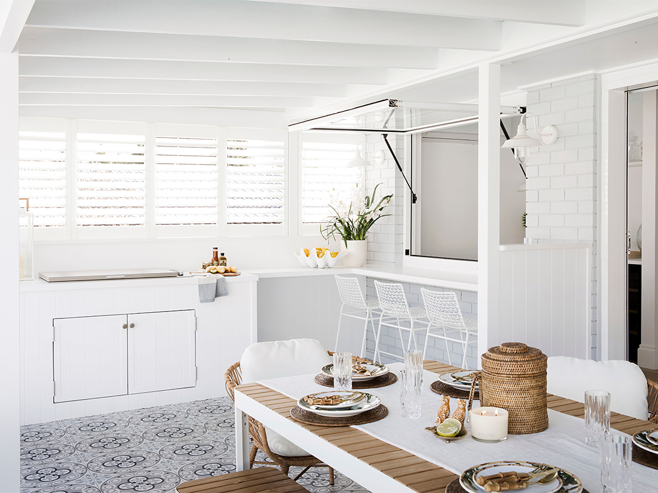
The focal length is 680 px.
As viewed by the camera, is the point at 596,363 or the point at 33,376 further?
the point at 33,376

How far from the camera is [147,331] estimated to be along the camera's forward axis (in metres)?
4.99

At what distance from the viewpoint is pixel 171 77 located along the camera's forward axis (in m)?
4.37

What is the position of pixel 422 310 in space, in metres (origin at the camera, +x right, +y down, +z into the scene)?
(0.74, 0.51, 5.39)

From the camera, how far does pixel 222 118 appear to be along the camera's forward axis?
6.17 meters

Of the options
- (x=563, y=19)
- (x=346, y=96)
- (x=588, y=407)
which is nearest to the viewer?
(x=588, y=407)

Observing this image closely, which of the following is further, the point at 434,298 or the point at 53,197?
the point at 53,197

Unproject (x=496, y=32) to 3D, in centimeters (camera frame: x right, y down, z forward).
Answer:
(95, -121, 383)

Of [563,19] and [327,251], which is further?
[327,251]

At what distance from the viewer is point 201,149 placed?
612 cm

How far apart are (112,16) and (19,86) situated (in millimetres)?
1842

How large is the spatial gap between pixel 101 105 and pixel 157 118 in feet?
1.80

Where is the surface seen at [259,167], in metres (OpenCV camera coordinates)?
(-0.66, -0.74, 6.39)

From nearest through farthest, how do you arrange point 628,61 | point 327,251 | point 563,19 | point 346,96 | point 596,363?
point 596,363 → point 563,19 → point 628,61 → point 346,96 → point 327,251

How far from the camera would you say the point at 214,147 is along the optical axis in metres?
6.17

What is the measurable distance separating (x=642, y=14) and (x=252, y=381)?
8.07 feet

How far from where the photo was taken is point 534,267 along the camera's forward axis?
4209 millimetres

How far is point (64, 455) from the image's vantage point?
4.00 metres

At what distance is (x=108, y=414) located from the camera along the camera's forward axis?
4.84 m

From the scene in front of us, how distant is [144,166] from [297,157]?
145 cm

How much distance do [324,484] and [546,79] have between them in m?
3.16

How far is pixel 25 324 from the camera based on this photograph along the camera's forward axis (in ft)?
15.1

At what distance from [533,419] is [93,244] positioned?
4.55 m
